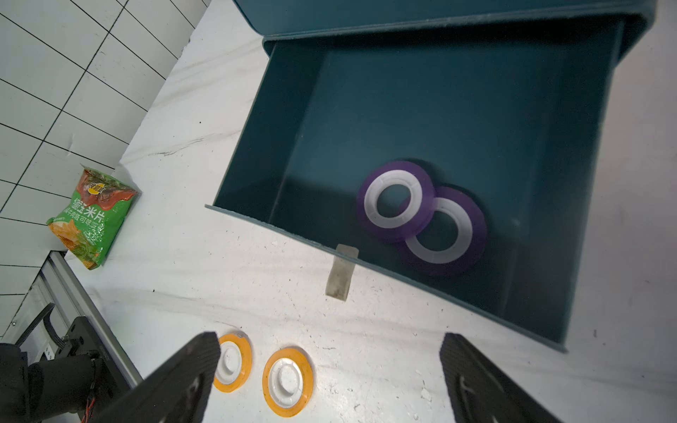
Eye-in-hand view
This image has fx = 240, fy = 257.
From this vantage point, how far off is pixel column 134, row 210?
0.415 m.

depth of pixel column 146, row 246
0.377 m.

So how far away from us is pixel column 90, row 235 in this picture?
0.393 m.

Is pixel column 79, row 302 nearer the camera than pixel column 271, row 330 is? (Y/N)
N.

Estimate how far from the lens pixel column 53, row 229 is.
0.404 m.

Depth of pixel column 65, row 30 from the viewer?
0.409 m.

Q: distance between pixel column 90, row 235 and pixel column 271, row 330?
0.368 m.

